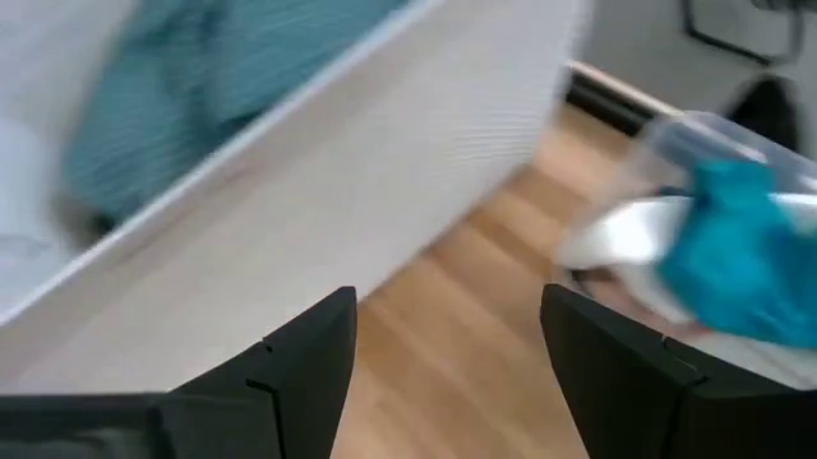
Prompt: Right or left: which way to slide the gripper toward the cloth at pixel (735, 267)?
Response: right

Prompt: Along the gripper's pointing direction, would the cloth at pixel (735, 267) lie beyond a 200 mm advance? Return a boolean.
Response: False

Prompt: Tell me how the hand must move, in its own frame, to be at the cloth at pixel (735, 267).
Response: 153 mm right, 35 mm down and 94 mm forward

